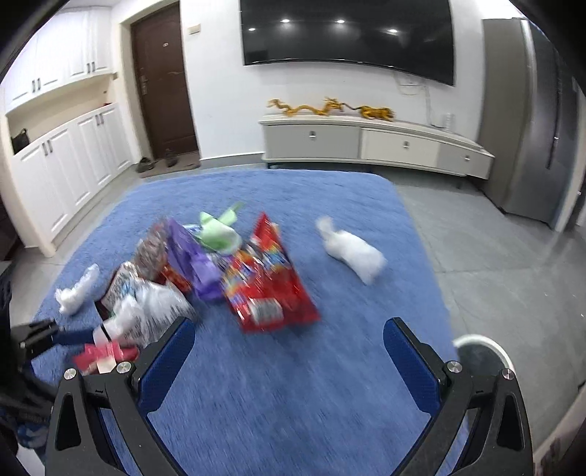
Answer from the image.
> camera to point x=126, y=320 distance pls
147 millimetres.
> camera to point x=300, y=65 distance pls
1138 millimetres.
> camera to the shiny red snack bag located at x=267, y=289 distance pls
152 millimetres.
> camera to point x=262, y=183 distance pls
373 millimetres.
